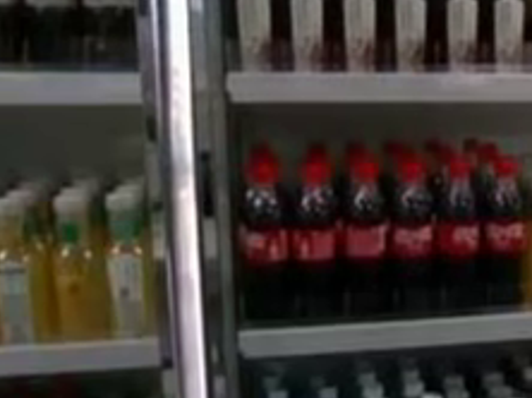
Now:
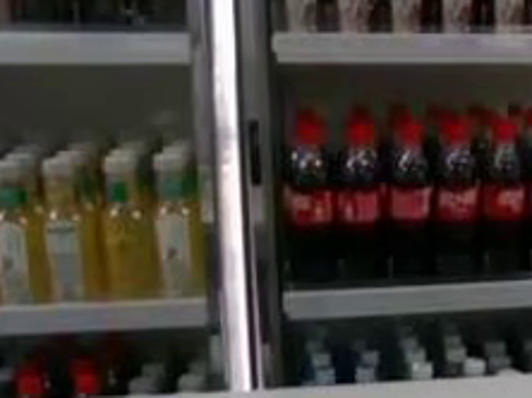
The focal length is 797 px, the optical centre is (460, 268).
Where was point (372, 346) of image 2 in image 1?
[330, 382]
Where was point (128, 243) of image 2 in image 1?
[79, 283]
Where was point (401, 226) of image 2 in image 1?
[357, 263]
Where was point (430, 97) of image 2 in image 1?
[386, 134]
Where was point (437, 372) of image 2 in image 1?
out of view
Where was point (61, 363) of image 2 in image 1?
out of view
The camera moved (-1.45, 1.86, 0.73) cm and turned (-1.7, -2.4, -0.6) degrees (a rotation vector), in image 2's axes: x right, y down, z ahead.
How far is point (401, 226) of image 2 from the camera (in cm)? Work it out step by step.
Match in image 1: (357, 263)
Lens distortion: small
With the camera's turn undone = (357, 263) rotated by (1.7, 2.4, 0.6) degrees = (391, 239)
Parallax in y = 239 - 226 = 13 px
Pixels from centre = 239 - 268 = -29 px
Depth = (focal length × move down - pixels from centre × move ahead) / parallax = (797 × 1.86 - (-29) × 0.73) / 13 = (1482.42 - (-21.17)) / 13 = 1503.59 / 13 = 115.7 cm
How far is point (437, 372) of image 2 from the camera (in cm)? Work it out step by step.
Match in image 1: out of view, so can't triangulate
Depth ≈ 125.3 cm
